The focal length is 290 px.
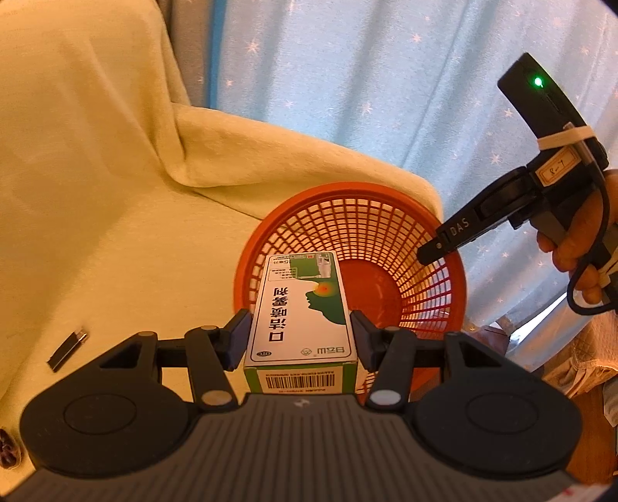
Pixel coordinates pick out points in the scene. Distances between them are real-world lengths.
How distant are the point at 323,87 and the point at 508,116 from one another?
1.271 ft

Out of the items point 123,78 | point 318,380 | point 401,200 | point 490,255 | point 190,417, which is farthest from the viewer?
point 490,255

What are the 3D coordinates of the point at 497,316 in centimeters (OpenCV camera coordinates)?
(63.6, 22.8, 80.1)

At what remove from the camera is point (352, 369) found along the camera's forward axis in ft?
0.366

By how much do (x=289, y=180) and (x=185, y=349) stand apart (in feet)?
1.370

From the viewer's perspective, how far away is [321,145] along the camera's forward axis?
0.457 metres

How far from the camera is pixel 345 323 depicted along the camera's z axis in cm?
12.9

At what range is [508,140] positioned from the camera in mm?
484

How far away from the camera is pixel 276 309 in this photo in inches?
5.51

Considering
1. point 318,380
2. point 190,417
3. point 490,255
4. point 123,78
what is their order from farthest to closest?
point 490,255 → point 123,78 → point 318,380 → point 190,417

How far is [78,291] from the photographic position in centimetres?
34.3

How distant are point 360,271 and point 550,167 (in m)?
0.243

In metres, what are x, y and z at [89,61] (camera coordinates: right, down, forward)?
(-0.269, -0.233, 0.231)

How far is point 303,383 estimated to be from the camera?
11.4 centimetres

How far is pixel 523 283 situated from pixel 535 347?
10.60 inches

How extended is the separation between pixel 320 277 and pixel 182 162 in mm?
440

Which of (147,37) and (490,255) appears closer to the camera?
(147,37)

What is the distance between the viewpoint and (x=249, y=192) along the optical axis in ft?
1.685

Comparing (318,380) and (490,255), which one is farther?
(490,255)

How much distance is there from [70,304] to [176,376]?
20.4cm

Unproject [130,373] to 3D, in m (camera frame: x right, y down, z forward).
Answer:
(-0.047, 0.034, 0.063)

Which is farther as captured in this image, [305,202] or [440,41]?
[440,41]

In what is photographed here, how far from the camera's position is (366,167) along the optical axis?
1.486 feet
